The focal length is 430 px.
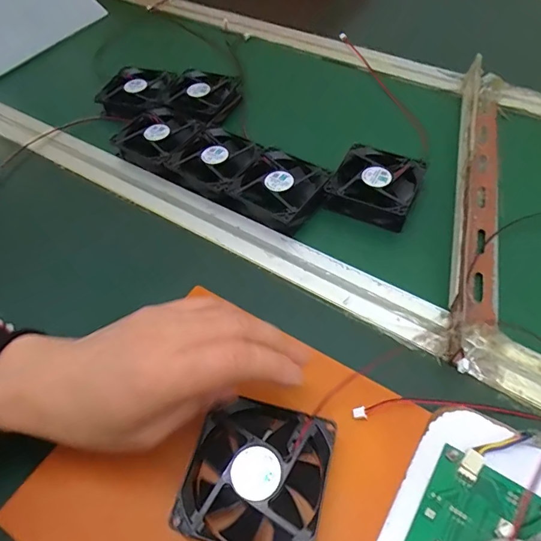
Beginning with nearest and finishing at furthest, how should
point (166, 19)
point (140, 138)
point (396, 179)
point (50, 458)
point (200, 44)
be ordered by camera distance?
point (50, 458), point (396, 179), point (140, 138), point (166, 19), point (200, 44)

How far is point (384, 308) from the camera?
358 mm

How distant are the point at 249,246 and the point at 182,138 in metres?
0.163

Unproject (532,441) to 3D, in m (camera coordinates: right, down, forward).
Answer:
(0.165, 0.108, 0.269)

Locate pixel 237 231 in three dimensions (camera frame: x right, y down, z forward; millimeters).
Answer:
(-32, -38, 415)

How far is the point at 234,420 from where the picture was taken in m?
0.274

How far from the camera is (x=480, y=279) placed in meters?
0.369

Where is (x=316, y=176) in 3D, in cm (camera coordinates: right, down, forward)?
(4.6, -9.3, 42.5)

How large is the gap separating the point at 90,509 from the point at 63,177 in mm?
340

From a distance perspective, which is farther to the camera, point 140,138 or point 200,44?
point 200,44

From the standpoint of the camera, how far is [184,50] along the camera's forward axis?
81.0 cm

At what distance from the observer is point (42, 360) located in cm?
22.9

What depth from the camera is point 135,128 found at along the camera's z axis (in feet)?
1.624

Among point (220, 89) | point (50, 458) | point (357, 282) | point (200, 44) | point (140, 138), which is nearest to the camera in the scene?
point (50, 458)

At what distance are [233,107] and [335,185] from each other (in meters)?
0.193

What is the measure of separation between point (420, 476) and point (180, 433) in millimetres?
155

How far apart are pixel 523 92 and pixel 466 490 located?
468mm

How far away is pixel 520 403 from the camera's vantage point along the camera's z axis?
30.7 centimetres

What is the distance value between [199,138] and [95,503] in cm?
35.6

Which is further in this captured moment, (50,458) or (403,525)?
(50,458)

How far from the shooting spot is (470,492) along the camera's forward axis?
0.844ft

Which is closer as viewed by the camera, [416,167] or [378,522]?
[378,522]

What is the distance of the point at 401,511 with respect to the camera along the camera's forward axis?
0.843 ft
